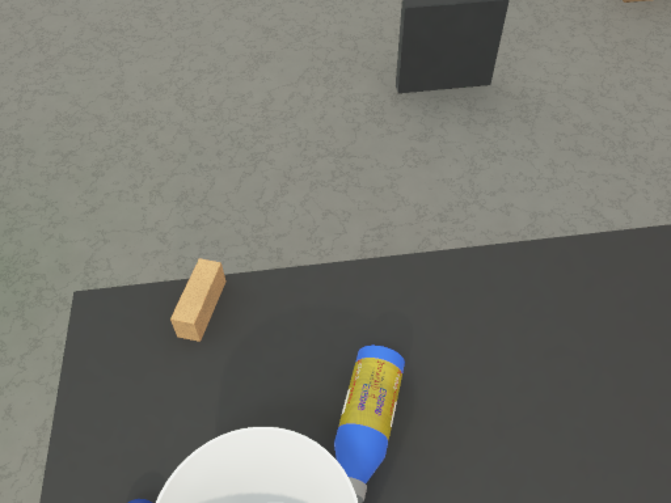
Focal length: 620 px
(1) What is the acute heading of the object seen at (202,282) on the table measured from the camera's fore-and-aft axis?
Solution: 14°
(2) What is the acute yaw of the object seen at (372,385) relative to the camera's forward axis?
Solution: 15°
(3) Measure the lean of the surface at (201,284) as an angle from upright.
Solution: 89°
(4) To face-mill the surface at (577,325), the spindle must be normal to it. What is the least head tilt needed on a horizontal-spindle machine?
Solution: 90°
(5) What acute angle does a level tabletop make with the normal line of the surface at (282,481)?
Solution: 8°
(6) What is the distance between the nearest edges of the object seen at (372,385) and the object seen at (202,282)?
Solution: 7 inches
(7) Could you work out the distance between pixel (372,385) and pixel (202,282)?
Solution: 9 inches
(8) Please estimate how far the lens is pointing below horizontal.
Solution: 51°
